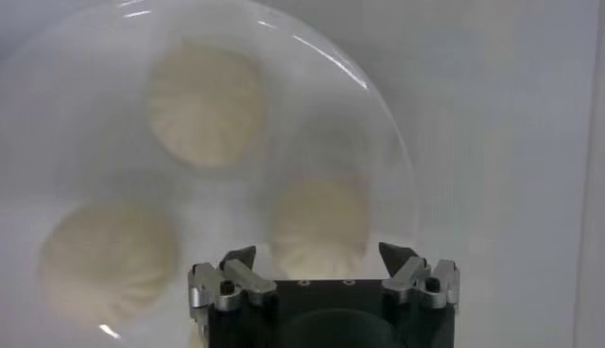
What distance is the point at (492, 42) from the camera at? Give it in cm.
Approx. 29.3 centimeters.

If I drew a straight line from the point at (178, 251) to the point at (459, 252), how long would it be? Give it in cm.
Approx. 24.6 centimeters.

dist the point at (445, 74) to the point at (545, 305)? Give it in cm.
Approx. 26.0 centimeters.

In this image, is the point at (545, 305) over 54 centimeters away from the camera? Reply YES or NO.
NO.

What distance separates the point at (178, 251) from the camera? Give it in cm.
Approx. 22.8 centimeters.

What's the range from the camera to the point at (546, 311)? Give it in cm.
Approx. 32.3 centimeters.

please estimate depth for the point at (445, 74)
Give it in cm.
Approx. 28.2 centimeters.

How far is the point at (459, 252) from me, looking through this camera? Give it in cm.
Approx. 29.2 centimeters.

